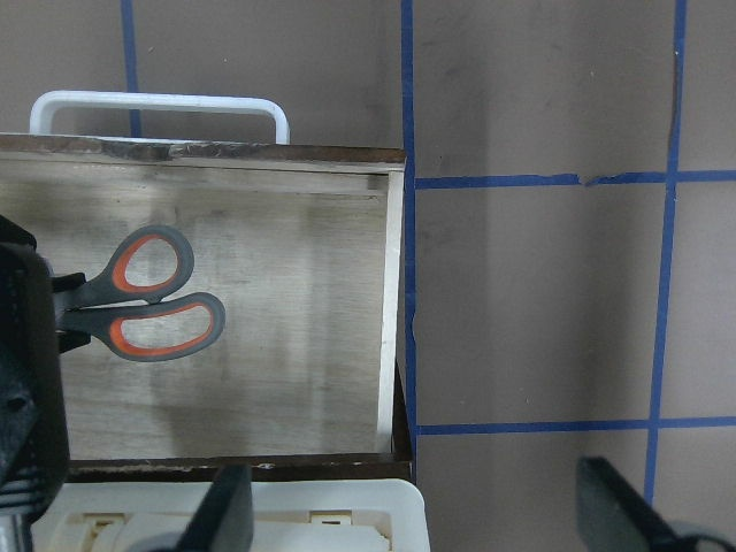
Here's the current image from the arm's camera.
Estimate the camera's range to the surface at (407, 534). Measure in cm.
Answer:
26.4 centimetres
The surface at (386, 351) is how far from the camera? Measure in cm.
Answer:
33.5 centimetres
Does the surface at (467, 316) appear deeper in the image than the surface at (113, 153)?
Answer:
yes
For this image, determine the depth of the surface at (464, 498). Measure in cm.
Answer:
53.5 centimetres
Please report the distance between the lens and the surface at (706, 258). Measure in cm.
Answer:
49.2 centimetres
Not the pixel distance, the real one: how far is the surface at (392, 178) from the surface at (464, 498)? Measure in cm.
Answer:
35.8 centimetres
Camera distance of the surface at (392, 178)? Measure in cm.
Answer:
33.0 centimetres
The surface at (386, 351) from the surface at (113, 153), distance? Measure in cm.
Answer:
20.4 centimetres
